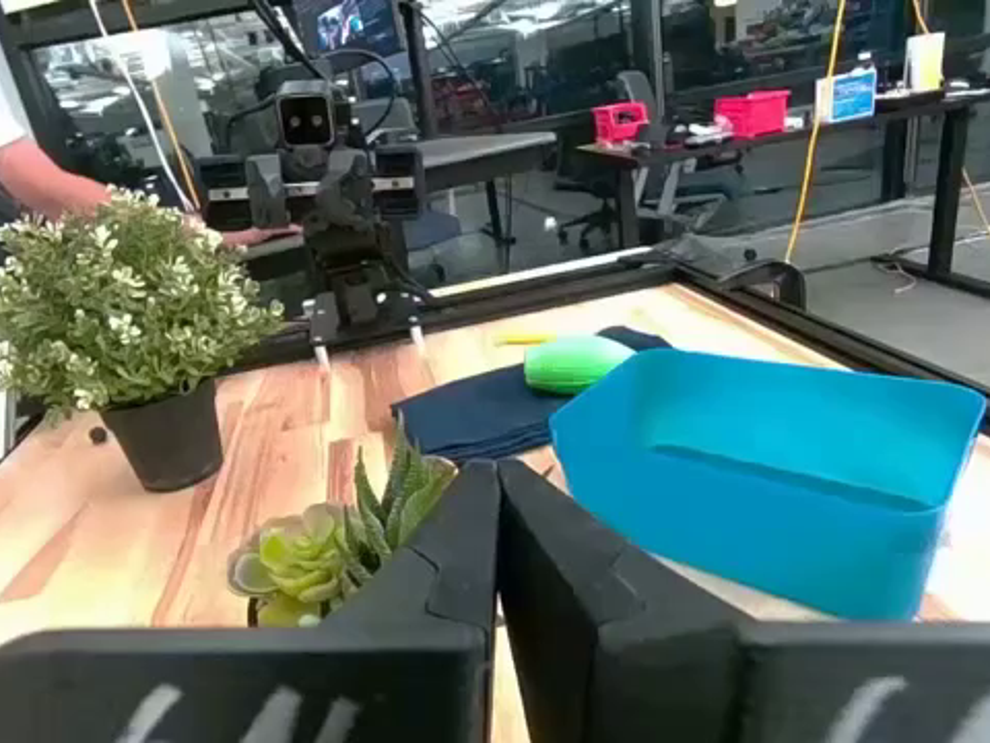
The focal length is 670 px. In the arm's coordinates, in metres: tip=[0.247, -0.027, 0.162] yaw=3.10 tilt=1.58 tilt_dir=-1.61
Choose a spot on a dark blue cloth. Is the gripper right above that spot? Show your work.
Dark blue cloth: at (477, 420)
Where the gripper would land: below the picture
Offset right in the picture: about -0.007 m
Offset up in the picture: about 0.373 m
Picture right, in the arm's axes = (cos(yaw), sin(yaw)) = (cos(3.10), sin(3.10)) = (-0.999, 0.042)
Picture up, in the arm's axes = (-sin(yaw), cos(yaw)) = (-0.042, -0.999)
Move = offset right * picture right + offset up * picture up = -0.007 * (-0.999, 0.042) + 0.373 * (-0.042, -0.999) = (-0.009, -0.373) m
New position = tip + move = (0.247, -0.027) + (-0.009, -0.373) = (0.238, -0.400) m
Length of the move = sqrt((-0.009)^2 + (-0.373)^2) = 0.373 m
Lined up (within 0.02 m)? 0.373 >= 0.02, so no
